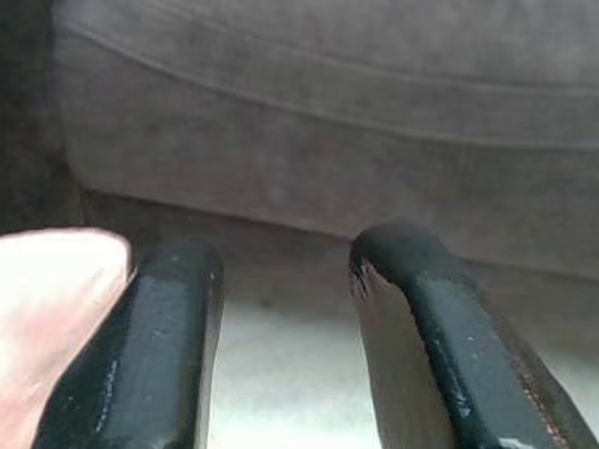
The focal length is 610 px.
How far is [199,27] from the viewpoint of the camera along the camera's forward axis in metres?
0.383

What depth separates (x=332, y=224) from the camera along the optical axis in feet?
1.584

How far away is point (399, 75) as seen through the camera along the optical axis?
397 mm

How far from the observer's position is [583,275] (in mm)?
515

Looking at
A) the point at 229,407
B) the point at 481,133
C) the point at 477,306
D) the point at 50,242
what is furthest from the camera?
the point at 229,407

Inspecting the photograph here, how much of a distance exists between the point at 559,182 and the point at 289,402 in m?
0.341

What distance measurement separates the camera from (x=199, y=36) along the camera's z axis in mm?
384

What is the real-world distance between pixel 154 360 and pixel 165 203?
44.3 cm

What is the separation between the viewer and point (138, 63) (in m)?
0.390

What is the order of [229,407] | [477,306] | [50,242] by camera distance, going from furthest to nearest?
[229,407] > [50,242] > [477,306]

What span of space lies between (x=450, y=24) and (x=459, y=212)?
14.1cm

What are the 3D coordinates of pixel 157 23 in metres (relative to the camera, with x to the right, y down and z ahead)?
(-0.093, -0.133, 0.381)

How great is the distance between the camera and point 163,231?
532 millimetres

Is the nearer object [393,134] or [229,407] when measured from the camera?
[393,134]

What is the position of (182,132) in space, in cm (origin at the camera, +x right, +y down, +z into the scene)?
(-8.3, -6.6, 41.9)

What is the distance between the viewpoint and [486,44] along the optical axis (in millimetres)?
397

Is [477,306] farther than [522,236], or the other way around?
[522,236]

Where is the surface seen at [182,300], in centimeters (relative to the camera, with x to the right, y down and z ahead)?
(-1.4, 0.9, 7.0)

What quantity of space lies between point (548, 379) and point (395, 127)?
35.9 centimetres

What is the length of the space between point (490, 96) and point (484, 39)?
1.44 inches

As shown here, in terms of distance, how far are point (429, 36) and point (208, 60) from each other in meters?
0.144

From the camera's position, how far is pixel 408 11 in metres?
0.392

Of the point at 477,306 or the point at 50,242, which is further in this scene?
the point at 50,242
